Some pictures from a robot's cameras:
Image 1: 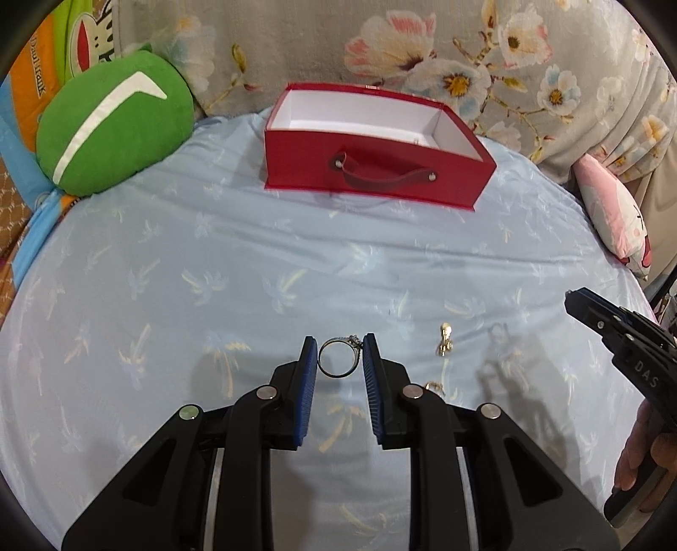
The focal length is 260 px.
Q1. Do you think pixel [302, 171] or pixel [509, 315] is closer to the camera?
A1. pixel [509, 315]

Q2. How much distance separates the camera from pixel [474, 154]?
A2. 35.5 cm

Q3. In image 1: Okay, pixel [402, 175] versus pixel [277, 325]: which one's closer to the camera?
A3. pixel [277, 325]

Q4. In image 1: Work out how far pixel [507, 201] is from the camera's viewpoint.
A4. 42.8 cm

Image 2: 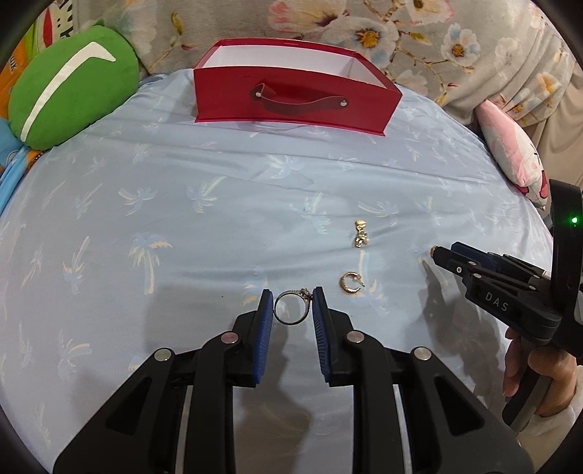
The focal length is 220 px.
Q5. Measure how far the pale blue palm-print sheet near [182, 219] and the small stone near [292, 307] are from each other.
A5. 12.2 cm

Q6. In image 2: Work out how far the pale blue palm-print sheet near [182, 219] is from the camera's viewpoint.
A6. 18.5 cm

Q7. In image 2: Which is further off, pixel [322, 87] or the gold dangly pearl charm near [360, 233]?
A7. pixel [322, 87]

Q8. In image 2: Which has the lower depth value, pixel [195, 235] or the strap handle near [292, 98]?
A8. pixel [195, 235]

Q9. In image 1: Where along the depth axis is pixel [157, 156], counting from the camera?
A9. 37.5 cm

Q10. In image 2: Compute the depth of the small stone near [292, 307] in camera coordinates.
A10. 15.6 cm

